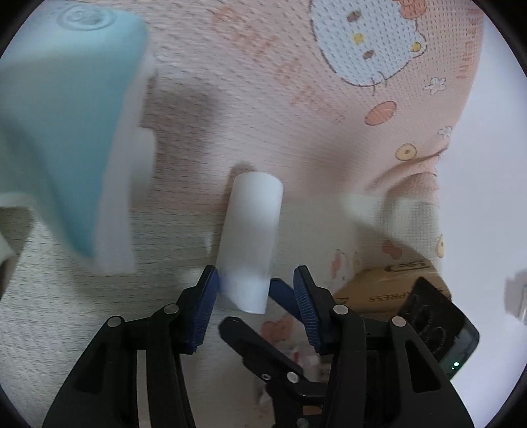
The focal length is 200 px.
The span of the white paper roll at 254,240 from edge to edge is 4 cm.
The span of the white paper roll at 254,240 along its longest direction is 10 cm.
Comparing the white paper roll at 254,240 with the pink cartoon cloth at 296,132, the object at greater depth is the pink cartoon cloth.
